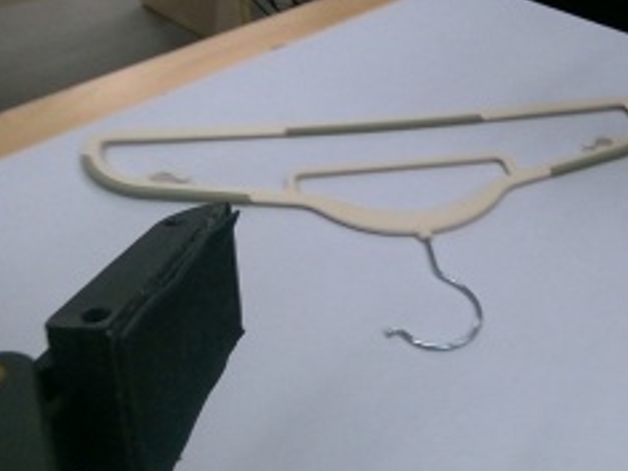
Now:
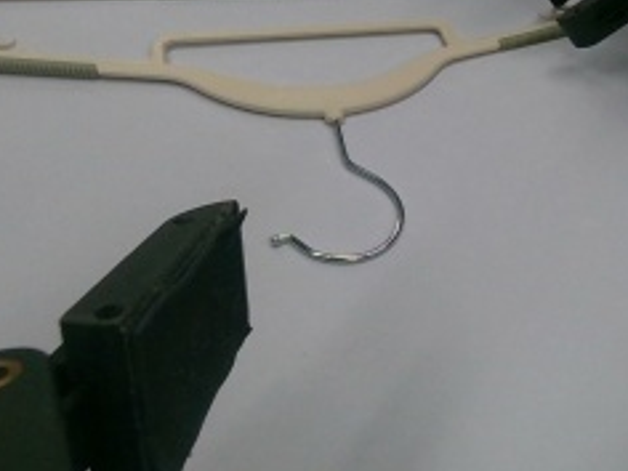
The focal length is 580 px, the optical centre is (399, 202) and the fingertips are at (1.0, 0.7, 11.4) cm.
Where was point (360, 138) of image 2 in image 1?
[447, 252]
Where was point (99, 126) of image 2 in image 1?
[255, 242]
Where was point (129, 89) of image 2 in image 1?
[272, 213]
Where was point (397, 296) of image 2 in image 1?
[479, 376]
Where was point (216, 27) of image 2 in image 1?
[332, 161]
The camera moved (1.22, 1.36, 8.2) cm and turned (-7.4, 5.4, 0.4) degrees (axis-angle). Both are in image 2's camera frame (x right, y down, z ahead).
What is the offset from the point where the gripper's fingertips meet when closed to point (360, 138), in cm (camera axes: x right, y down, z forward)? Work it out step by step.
Same point in image 1: (447, 252)
Lens distortion: small
Without the rotation = (447, 252) rotated by (7.4, -5.4, -0.4) degrees = (392, 177)
Disparity in y = 177 - 138 = 39 px
Pixels from centre = 177 - 202 = -25 px
Depth = (focal length * move down - pixels from centre * move ahead) / disparity = (580 * 1.36 - (-25) * 8.2) / 39 = (788.8 - (-205)) / 39 = 993.8 / 39 = 25.5 cm
Right of the camera = (x - centre x) * depth / focal length = (360 - 399) * 25.5 / 580 = -1.7 cm
Down from the camera = (y - centre y) * depth / focal length = (138 - 202) * 25.5 / 580 = -2.8 cm
Offset = (right, down, depth) - fingertips = (-1.7, -2.8, 25.5) - (1.0, 0.7, 11.4) = (-2.7, -3.5, 14.1) cm
If I closed now, would that point be between the fingertips? no
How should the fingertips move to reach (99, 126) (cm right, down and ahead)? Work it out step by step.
Same point in image 1: (255, 242)
Lens distortion: small
Without the rotation = (255, 242) rotated by (7.4, -5.4, -0.4) degrees = (195, 168)
Disparity in x = 195 - 99 = 96 px
Pixels from centre = 195 - 399 = -204 px
Depth = (focal length * move right - pixels from centre * move ahead) / disparity = (580 * 1.22 - (-204) * 8.2) / 96 = (707.6 - (-1672.8)) / 96 = 2380.4 / 96 = 24.8 cm
Right of the camera = (x - centre x) * depth / focal length = (99 - 399) * 24.8 / 580 = -12.8 cm
Down from the camera = (y - centre y) * depth / focal length = (126 - 202) * 24.8 / 580 = -3.2 cm
Offset = (right, down, depth) - fingertips = (-12.8, -3.2, 24.8) - (1.0, 0.7, 11.4) = (-13.8, -3.9, 13.4) cm
If I closed now, would that point be between the fingertips? no
